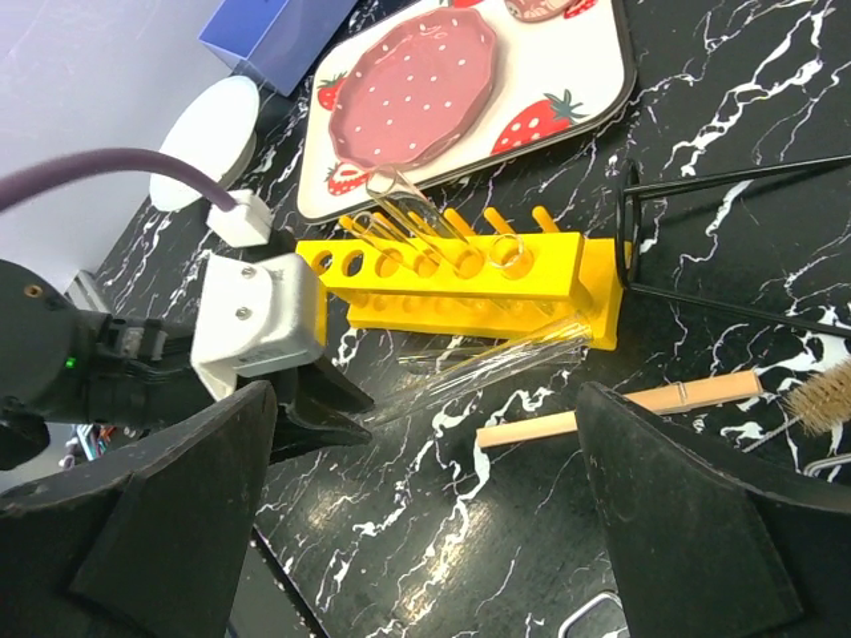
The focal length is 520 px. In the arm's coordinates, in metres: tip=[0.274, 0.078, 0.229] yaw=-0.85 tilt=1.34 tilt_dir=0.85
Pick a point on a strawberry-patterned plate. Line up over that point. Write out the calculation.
Strawberry-patterned plate: at (563, 79)
Going straight down, the gripper lands at: (601, 486)
Offset right in the picture ≈ 0.019 m (measured in the arm's xy plane; from this camera angle, the point appears left of the landing spot)
Offset up in the picture ≈ 0.337 m
Picture right, in the arm's axes = (cos(yaw), sin(yaw)) = (cos(-0.85), sin(-0.85)) = (0.660, -0.751)
Picture up, in the arm's axes = (-sin(yaw), cos(yaw)) = (0.751, 0.660)
Move = offset right · picture right + offset up · picture up = 0.019 · (0.660, -0.751) + 0.337 · (0.751, 0.660) = (0.266, 0.208) m
Goal = tip + move = (0.274, 0.078) + (0.266, 0.208) = (0.540, 0.286) m
Length of the move = √(0.266² + 0.208²) = 0.338 m
Lined up before the move (within 0.02 m)? 0.338 ≥ 0.02, so no
